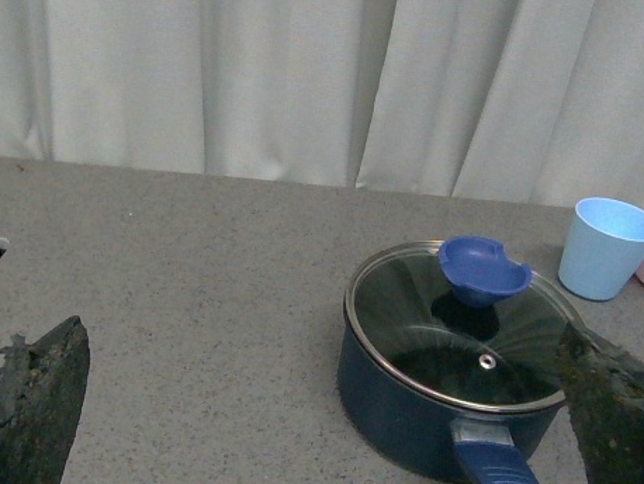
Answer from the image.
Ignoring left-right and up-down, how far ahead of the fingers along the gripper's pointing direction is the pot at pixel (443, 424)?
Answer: Around 161 mm forward.
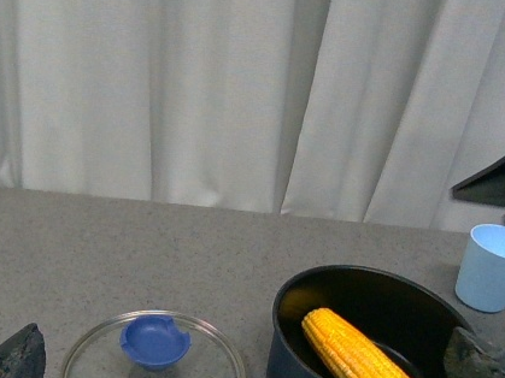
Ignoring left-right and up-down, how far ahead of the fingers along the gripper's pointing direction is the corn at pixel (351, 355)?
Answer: Around 229 mm forward.
